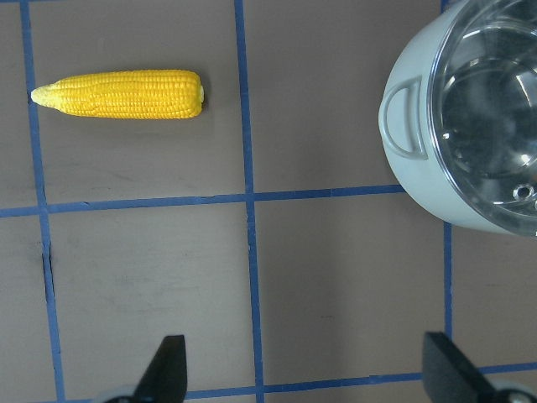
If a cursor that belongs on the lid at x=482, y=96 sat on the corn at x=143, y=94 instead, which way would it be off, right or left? Left
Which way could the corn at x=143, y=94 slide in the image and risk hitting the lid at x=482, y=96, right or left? Right
